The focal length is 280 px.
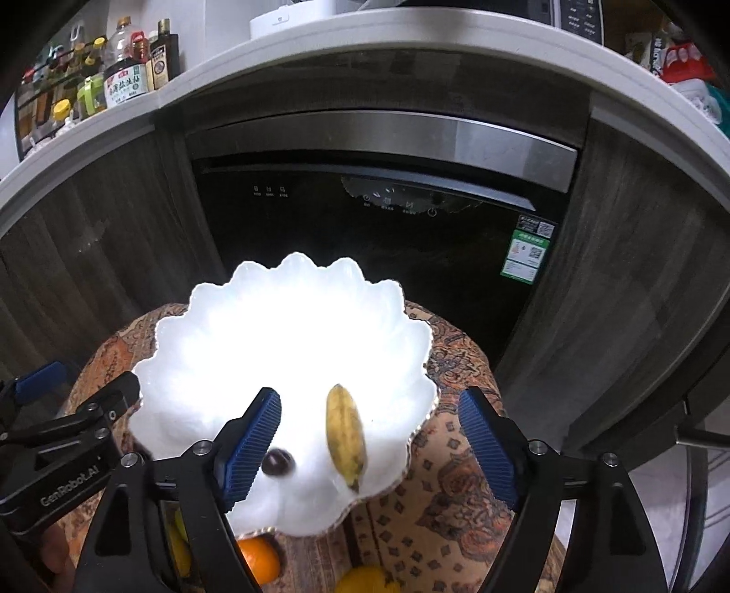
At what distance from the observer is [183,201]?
0.46 meters

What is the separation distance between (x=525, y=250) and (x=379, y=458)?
26.7 centimetres

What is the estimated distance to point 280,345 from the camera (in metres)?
0.29

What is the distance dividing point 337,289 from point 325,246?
0.459 ft

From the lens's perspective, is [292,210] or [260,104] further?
[292,210]

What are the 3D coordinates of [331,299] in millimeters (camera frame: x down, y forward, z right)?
(-17, 304, -39)

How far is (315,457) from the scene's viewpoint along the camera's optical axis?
21.7 centimetres

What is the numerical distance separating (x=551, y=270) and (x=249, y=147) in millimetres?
443

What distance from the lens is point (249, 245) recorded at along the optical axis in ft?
1.61

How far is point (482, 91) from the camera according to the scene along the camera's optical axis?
0.19 metres

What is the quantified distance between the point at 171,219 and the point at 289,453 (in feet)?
1.68

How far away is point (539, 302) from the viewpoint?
0.32m

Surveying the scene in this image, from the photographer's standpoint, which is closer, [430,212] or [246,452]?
[246,452]

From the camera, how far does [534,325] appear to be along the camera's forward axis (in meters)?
0.35

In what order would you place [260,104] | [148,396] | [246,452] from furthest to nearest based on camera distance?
1. [260,104]
2. [148,396]
3. [246,452]

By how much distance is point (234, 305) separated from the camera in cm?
30.1

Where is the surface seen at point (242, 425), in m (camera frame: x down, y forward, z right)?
(0.038, 0.083, -0.042)

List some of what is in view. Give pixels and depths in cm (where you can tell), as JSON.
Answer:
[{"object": "orange", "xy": [260, 561]}, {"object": "small dark fruit", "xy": [276, 463], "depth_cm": 20.6}, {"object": "banana", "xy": [346, 436], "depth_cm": 19.6}, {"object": "bowl", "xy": [292, 315], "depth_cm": 30.9}]
